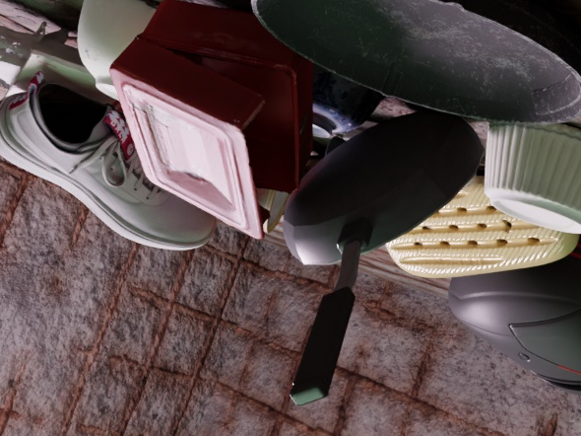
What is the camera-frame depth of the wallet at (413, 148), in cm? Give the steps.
Edge pixels: (325, 156), (483, 156)
True span across the view ≈ 15.1 cm
Span in pixels = 483 − 325 = 158 px
Focal length ≈ 900 px
Distance from the camera = focal length × true span / span in pixels = 900 × 15.1 / 158 = 86.0 cm
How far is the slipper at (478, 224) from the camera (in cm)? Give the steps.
Edge pixels: (392, 259), (578, 236)
True span across the view ≈ 19.6 cm
Span in pixels = √((578 − 392)² + (259 − 236)²) = 187 px
Distance from the camera = focal length × true span / span in pixels = 900 × 19.6 / 187 = 94.3 cm
